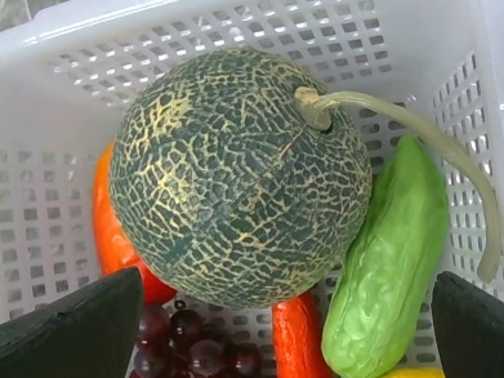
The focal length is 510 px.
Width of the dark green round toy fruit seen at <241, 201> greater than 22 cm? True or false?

false

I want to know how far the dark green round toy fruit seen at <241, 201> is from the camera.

around 18.8 cm

